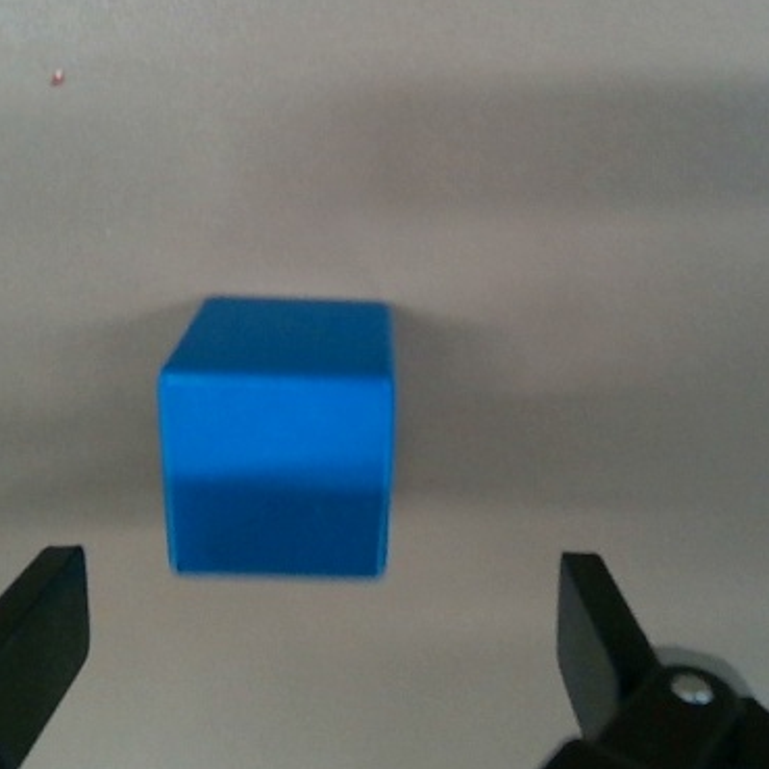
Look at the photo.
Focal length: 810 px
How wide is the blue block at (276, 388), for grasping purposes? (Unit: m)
0.048 metres
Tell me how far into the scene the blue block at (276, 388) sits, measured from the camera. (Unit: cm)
16.4 centimetres
